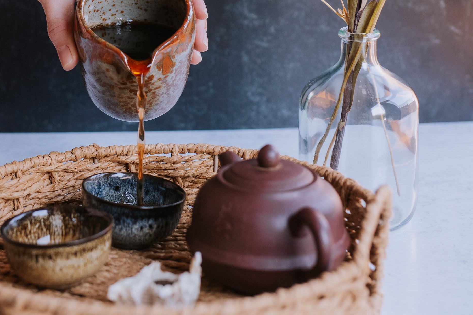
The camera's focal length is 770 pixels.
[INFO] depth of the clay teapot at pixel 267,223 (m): 0.495
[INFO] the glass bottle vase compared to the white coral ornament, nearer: white coral ornament
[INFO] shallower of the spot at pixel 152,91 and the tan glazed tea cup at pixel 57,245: tan glazed tea cup at pixel 57,245
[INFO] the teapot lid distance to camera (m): 0.514
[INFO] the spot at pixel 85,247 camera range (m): 0.511
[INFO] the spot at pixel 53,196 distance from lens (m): 0.676
